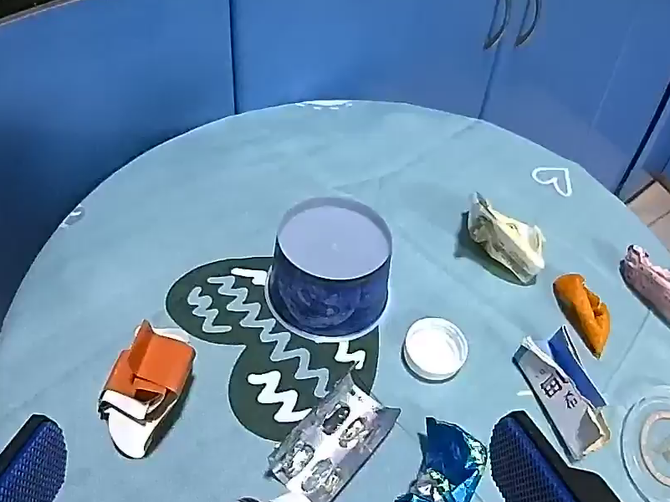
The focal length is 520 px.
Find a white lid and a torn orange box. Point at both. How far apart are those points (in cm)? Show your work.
White lid: at (437, 349), depth ≈ 31.7 cm
Torn orange box: at (145, 392), depth ≈ 27.9 cm
Offset across the image ≈ 17.7 cm
Depth offset = 31.7 − 27.9 = 3.8 cm
Total distance = √(offset across the image² + depth offset²) = √(17.7² + 3.8²) = 18.1 cm
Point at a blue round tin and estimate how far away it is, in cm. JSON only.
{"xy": [333, 270], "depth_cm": 29.6}
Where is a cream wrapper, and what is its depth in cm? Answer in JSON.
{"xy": [503, 236], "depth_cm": 33.9}
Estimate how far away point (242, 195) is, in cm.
41.3
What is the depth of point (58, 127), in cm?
41.5
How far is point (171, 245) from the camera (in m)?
0.379
